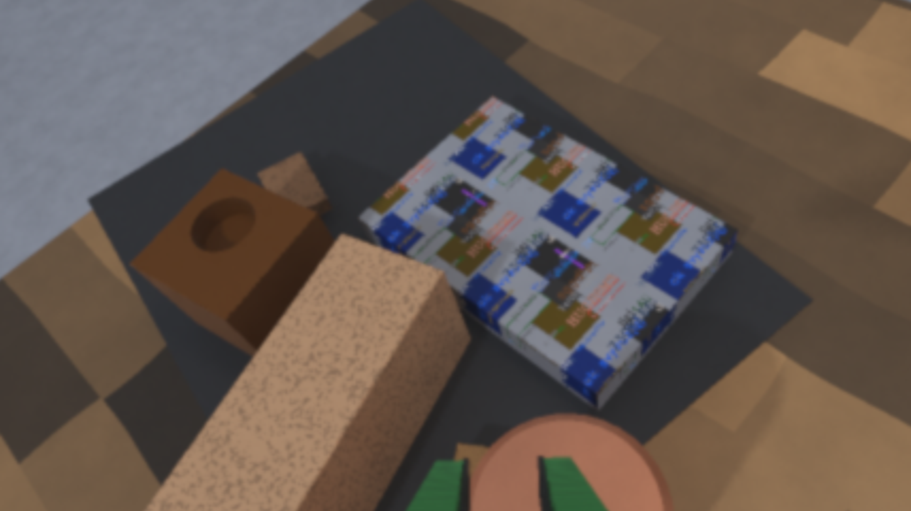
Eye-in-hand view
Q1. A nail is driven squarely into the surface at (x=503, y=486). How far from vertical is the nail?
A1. 0°

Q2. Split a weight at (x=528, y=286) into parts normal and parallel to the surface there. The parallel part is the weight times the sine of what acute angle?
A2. 0°

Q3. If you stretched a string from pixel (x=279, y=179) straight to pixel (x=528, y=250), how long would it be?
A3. 20 cm

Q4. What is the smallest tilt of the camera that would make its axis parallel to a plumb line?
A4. 36°

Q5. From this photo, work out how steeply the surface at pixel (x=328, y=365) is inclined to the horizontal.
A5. 0°

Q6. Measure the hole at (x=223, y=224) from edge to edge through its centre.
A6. 4 cm

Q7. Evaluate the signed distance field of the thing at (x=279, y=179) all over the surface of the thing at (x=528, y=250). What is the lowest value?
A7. 4 cm

